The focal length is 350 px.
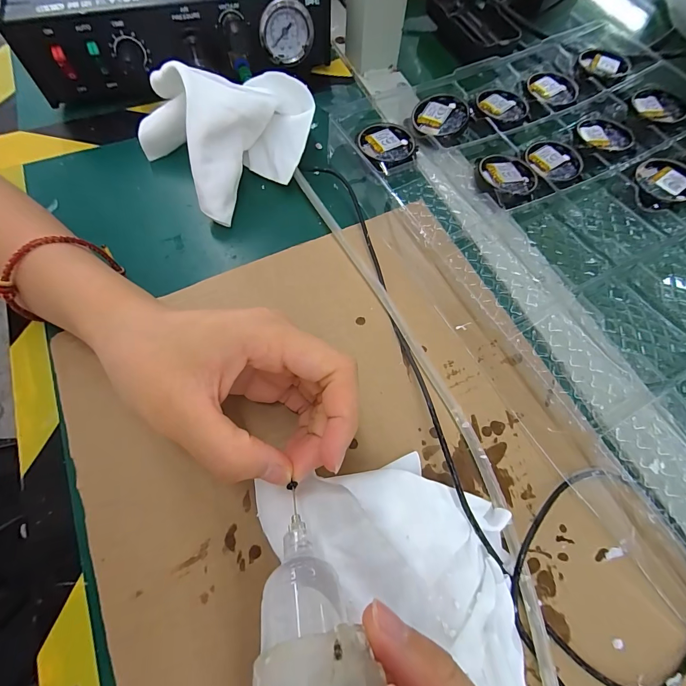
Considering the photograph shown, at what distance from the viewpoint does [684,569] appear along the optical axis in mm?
170

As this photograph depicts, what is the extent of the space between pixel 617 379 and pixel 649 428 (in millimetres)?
30

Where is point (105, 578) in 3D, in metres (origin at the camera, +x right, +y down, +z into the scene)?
(-0.111, 0.110, 0.164)

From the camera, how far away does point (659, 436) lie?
19.4cm

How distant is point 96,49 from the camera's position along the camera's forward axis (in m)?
0.26

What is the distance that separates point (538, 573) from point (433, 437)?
7.9 centimetres

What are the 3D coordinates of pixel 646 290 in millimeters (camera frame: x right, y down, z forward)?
(207, -36, 238)

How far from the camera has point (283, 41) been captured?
300 mm

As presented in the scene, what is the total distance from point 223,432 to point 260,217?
0.603ft

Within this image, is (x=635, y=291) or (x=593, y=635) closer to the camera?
(x=593, y=635)

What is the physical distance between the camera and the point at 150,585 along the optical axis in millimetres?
163

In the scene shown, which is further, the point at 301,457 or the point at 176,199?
the point at 176,199

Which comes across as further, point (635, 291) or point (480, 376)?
point (635, 291)

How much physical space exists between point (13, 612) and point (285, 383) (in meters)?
0.23

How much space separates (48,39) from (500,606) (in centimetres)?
44.3

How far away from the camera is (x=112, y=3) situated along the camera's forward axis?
0.25 meters

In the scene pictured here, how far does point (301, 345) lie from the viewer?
0.14m

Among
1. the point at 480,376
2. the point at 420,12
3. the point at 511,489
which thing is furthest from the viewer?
the point at 420,12

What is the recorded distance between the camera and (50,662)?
0.15m

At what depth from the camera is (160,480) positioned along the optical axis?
183 millimetres

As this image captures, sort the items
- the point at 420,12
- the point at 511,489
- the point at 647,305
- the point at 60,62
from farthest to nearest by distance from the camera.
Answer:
the point at 420,12 → the point at 60,62 → the point at 647,305 → the point at 511,489

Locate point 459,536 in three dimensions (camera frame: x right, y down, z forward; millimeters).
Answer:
(53, 89, 161)
